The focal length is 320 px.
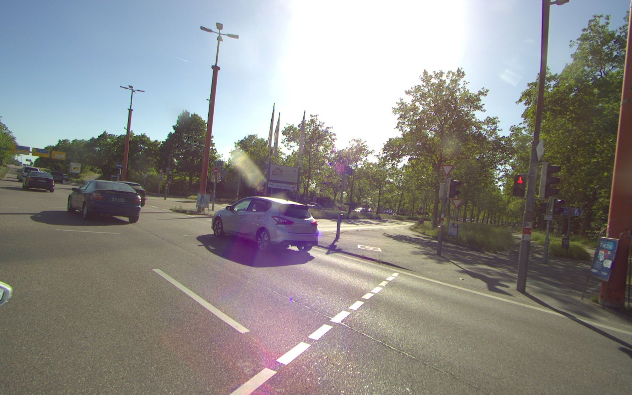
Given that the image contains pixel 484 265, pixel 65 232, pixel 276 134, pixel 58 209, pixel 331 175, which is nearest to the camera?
pixel 65 232

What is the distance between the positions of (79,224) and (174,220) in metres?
4.98

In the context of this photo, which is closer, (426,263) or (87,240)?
(87,240)

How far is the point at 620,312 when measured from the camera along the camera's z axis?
699 cm

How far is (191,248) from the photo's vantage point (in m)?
8.33

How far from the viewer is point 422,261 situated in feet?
37.1

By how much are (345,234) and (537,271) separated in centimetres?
940

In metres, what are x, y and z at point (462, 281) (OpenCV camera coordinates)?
(3.84, 1.92, 8.57)

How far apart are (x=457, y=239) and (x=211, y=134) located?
18712mm

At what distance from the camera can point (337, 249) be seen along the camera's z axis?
11515 millimetres

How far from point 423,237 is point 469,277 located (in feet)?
52.9

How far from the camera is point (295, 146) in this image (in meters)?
37.1

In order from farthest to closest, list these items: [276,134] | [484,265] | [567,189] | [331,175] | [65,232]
[331,175]
[276,134]
[567,189]
[484,265]
[65,232]

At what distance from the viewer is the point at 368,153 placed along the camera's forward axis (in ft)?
166

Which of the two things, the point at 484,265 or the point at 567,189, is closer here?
the point at 484,265

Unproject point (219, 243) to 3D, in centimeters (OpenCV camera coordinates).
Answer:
(-296, 108, 978)

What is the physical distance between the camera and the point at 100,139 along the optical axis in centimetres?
7848

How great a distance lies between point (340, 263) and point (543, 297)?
4929 millimetres

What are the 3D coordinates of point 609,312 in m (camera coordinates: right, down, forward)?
(6.20, 2.18, 6.91)

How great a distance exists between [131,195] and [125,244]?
5146 millimetres

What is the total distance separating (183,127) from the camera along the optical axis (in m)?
54.5

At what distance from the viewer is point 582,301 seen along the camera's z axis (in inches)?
303

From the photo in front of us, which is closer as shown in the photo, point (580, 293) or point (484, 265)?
point (580, 293)
